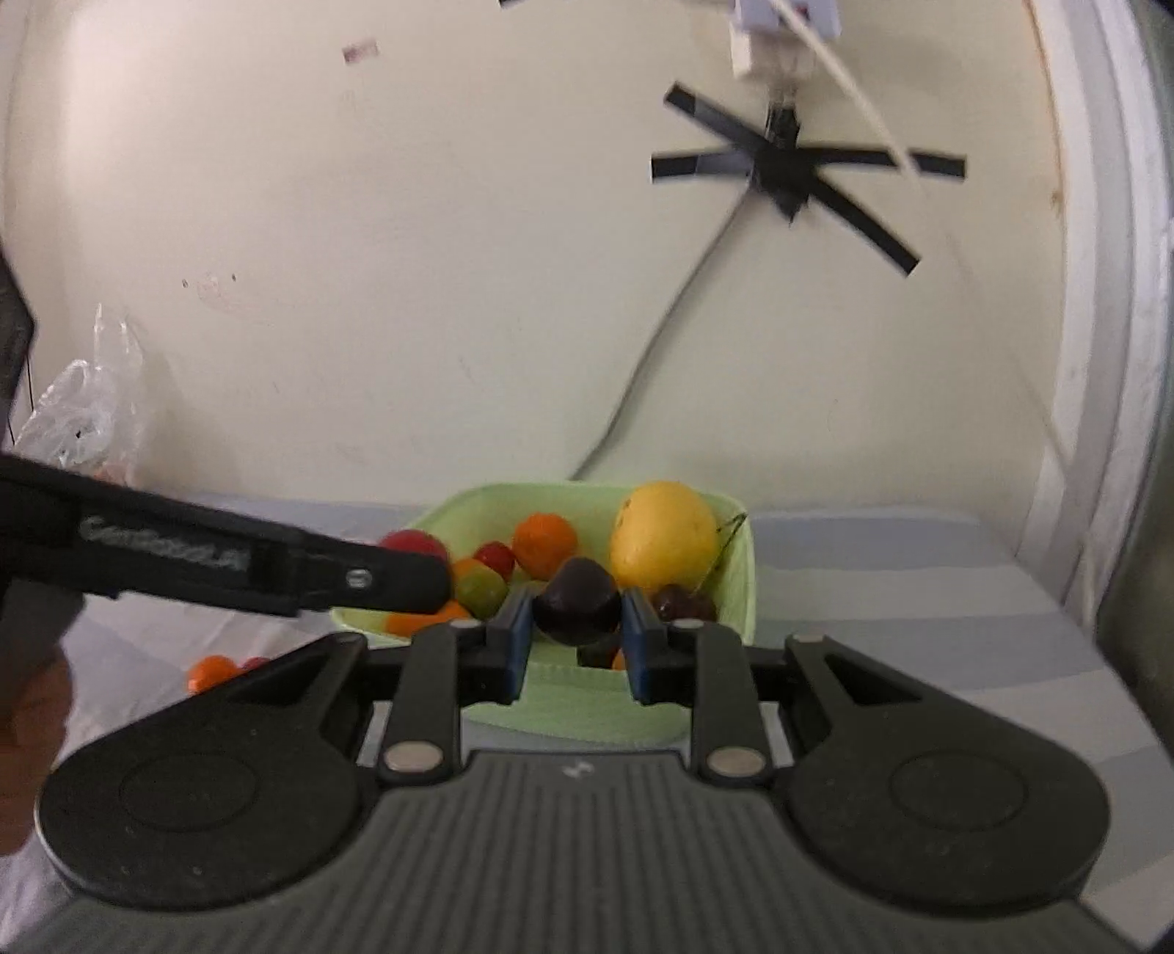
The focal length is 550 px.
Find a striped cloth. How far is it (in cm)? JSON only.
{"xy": [919, 591], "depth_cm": 26.8}
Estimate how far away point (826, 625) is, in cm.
25.3
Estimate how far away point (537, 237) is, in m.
0.355
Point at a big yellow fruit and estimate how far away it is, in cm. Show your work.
Pixel: (666, 531)
Edge pixels: (610, 537), (718, 537)
Span in the image = 718 - 610 = 108 px
Real span ~ 5.3 cm
Distance from the camera = focal length * real span / span in the image = 550 * 5.3 / 108 = 27.0 cm
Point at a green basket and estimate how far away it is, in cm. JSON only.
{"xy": [569, 700], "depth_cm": 18.0}
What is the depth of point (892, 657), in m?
0.221
